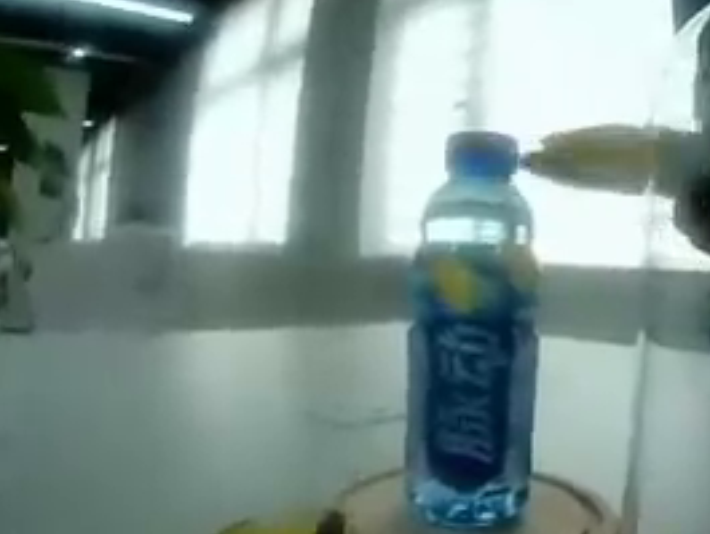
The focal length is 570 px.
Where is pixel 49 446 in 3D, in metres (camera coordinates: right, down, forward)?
(-0.270, 0.143, 0.420)

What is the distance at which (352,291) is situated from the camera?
259.6 centimetres

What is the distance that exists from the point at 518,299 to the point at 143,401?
0.47 metres

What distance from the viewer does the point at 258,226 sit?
130.81 inches

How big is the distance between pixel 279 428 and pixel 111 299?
105.8 cm

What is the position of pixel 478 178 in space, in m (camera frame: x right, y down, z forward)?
(0.062, -0.046, 0.285)

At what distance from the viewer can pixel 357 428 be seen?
0.54 m

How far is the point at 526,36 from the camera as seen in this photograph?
1821mm

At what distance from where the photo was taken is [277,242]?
3.15 meters

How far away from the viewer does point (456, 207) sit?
281 mm

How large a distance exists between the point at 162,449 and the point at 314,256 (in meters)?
2.41

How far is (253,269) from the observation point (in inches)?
131.90

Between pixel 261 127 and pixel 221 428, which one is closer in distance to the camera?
pixel 221 428

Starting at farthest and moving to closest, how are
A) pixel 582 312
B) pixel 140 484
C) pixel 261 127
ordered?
1. pixel 261 127
2. pixel 582 312
3. pixel 140 484

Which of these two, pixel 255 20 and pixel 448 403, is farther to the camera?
pixel 255 20

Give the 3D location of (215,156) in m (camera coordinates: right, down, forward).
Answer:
(-0.996, -0.752, 3.866)

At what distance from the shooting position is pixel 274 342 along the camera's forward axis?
41.77 inches

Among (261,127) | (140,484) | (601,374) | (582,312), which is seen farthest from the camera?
(261,127)

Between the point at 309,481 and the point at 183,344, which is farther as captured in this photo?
the point at 183,344

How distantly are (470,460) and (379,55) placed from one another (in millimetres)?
2444

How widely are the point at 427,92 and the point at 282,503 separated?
2.08m

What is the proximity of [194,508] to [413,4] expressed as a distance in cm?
238.3

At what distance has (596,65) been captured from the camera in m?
1.59
